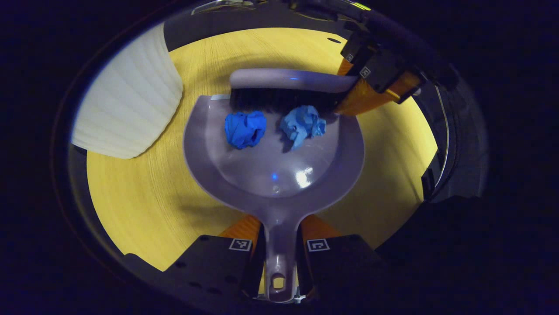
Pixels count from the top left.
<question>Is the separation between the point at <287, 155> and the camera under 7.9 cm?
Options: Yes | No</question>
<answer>No</answer>
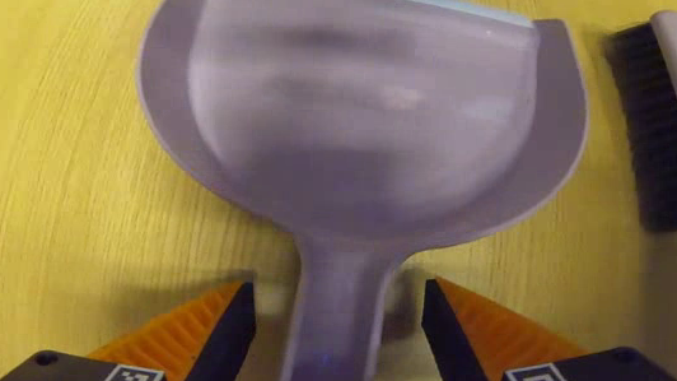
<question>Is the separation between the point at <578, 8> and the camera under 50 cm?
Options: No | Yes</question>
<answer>Yes</answer>
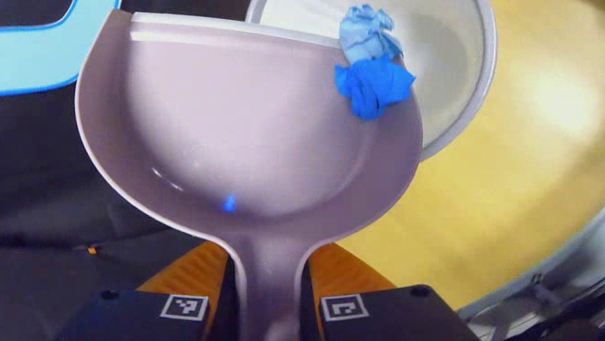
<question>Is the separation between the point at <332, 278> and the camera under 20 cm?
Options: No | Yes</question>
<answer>Yes</answer>
